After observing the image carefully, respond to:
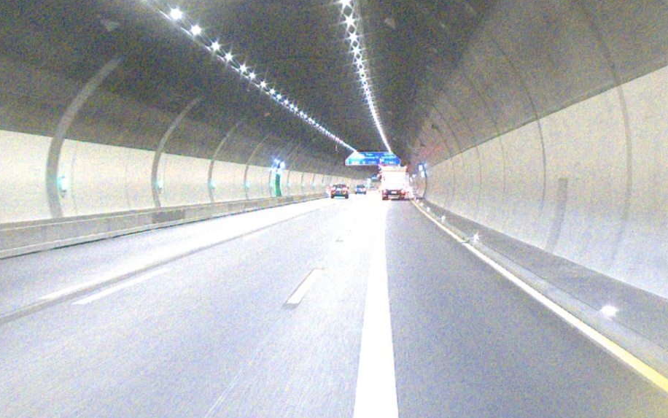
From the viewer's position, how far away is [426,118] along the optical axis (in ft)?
229

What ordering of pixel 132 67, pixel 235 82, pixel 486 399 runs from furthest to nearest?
1. pixel 235 82
2. pixel 132 67
3. pixel 486 399

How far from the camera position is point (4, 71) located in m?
36.7

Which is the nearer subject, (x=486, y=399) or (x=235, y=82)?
(x=486, y=399)

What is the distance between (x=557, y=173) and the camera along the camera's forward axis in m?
27.0

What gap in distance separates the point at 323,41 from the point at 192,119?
14.2 m

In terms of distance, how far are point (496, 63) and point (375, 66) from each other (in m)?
30.4

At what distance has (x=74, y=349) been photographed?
35.4 ft

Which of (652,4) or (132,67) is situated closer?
(652,4)

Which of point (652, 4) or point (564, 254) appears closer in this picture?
point (652, 4)

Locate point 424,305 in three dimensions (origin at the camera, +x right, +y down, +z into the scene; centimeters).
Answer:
(117, 119, 1517)

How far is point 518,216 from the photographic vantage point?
110 feet

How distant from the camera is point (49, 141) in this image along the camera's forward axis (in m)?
44.8

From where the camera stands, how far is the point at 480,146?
4723 cm

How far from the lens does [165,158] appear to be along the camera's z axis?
67.8m

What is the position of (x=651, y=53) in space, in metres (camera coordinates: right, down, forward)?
(4.50, -2.10, 16.45)

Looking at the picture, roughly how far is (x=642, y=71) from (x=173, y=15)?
29.5 meters

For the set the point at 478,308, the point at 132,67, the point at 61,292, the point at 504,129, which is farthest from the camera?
the point at 132,67

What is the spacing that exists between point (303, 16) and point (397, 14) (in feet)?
36.2

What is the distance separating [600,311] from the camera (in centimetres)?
1391

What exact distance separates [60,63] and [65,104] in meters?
4.31

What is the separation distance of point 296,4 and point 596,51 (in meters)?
27.8

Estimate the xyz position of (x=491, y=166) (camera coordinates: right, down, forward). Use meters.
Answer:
(5.87, -1.49, 43.49)
